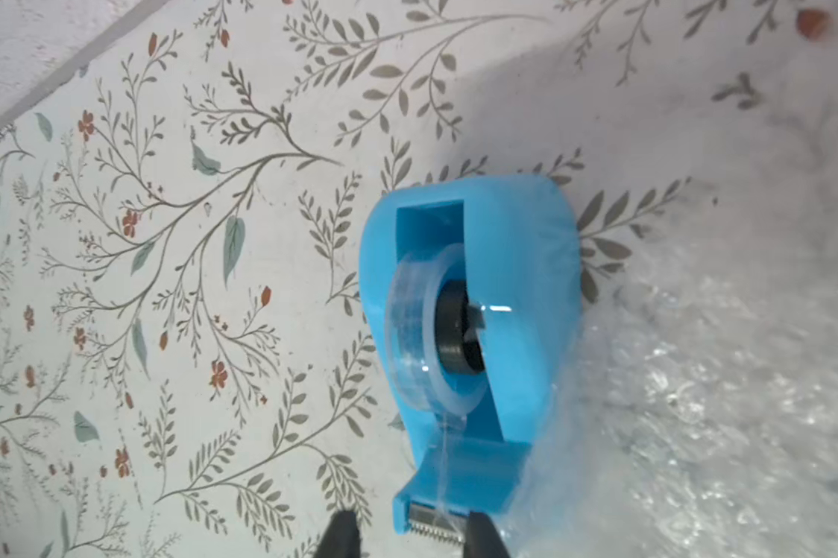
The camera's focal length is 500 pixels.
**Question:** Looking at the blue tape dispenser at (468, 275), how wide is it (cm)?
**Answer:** Somewhere near 5.1 cm.

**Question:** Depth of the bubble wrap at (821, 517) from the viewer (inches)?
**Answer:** Its depth is about 4.9 in.

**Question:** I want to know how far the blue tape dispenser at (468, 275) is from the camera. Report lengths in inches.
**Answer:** The blue tape dispenser at (468, 275) sits about 5.0 in away.

